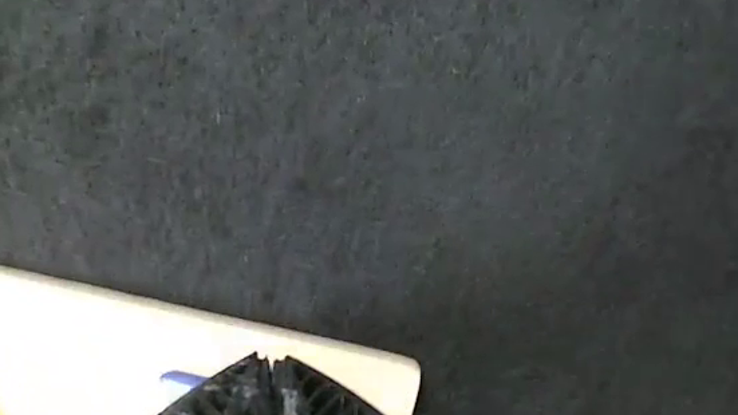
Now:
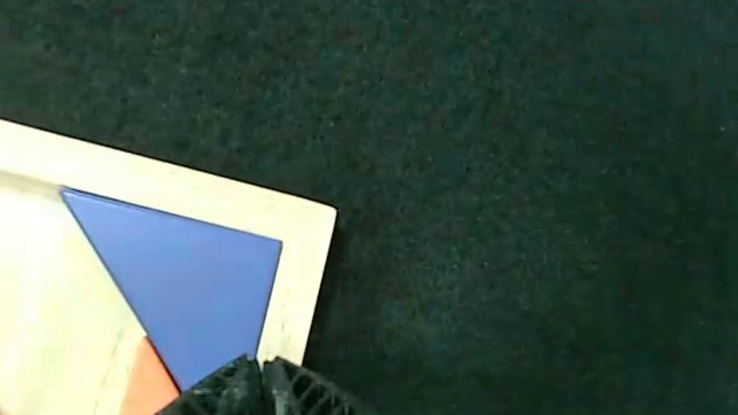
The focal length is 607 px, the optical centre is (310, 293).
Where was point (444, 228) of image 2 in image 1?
[539, 370]
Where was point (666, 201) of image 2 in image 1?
out of view
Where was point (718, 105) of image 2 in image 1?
out of view
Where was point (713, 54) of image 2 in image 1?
out of view
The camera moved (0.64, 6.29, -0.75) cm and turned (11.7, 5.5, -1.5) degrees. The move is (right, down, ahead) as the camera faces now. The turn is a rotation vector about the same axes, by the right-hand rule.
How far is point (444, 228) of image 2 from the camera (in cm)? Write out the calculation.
Same point in image 1: (539, 370)
Lens distortion: small
Without the rotation = (539, 370) rotated by (-11.7, -5.5, 1.5) degrees = (480, 502)
Disparity in y = 502 - 228 = 274 px
Pixels from centre = 502 - 293 = 209 px
Depth = (focal length * move down - pixels from centre * move ahead) / disparity = (607 * 6.29 - 209 * (-0.75)) / 274 = (3818.03 - (-156.75)) / 274 = 3974.78 / 274 = 14.5 cm
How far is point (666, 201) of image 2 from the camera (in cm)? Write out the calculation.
Same point in image 1: out of view, so can't triangulate
Estimated depth: about 15.0 cm
